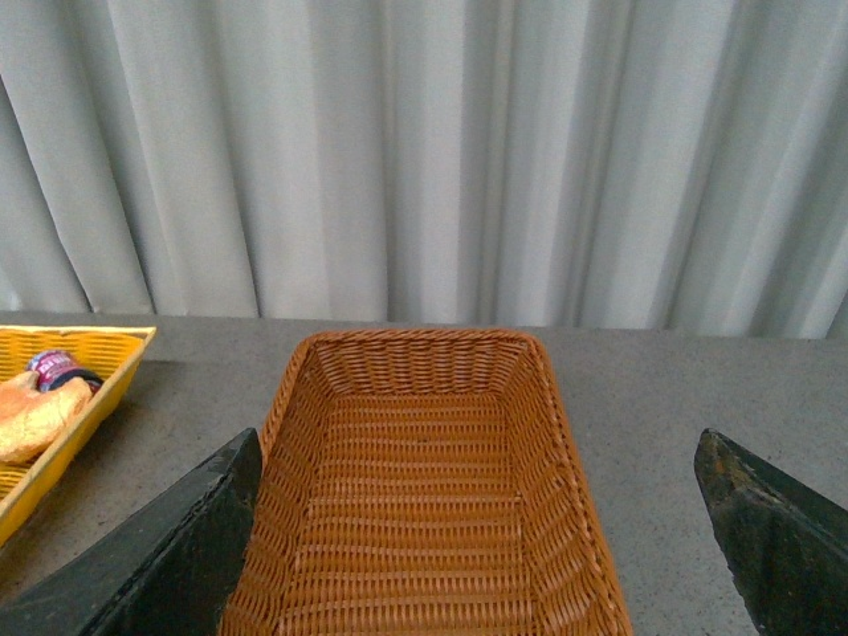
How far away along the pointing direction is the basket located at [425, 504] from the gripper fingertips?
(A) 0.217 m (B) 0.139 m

(A)

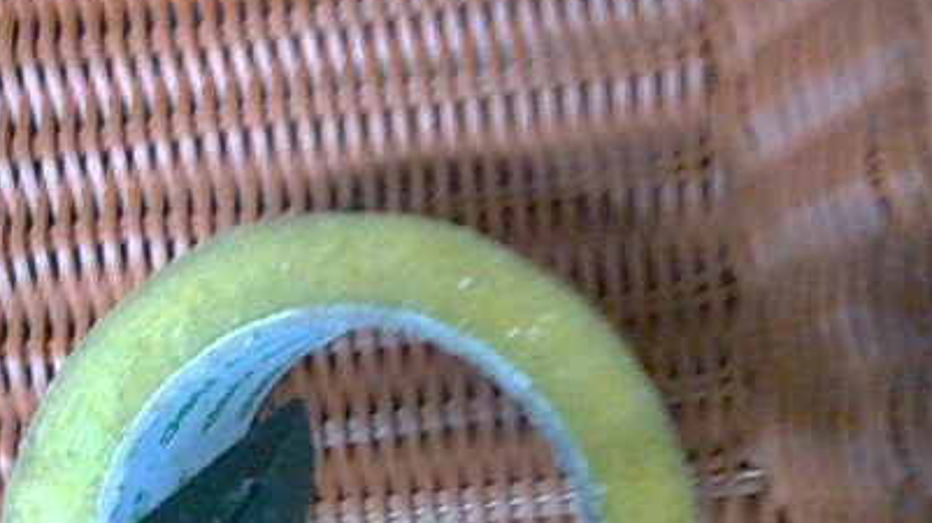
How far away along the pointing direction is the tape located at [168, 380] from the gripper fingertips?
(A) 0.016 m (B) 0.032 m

(B)

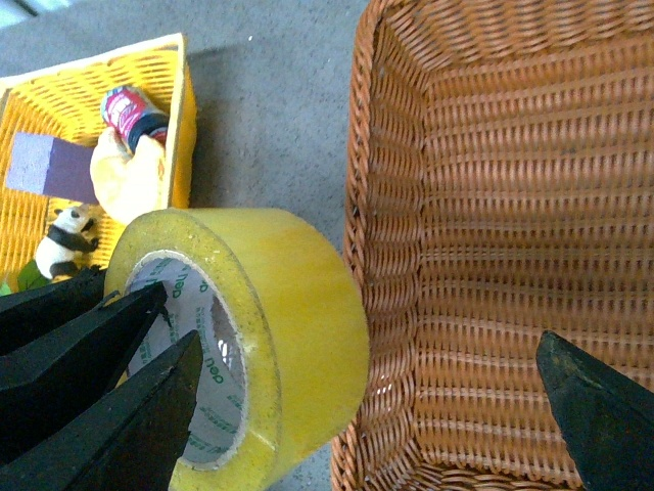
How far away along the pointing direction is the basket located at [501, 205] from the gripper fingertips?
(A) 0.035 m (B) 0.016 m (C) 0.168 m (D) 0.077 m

(C)

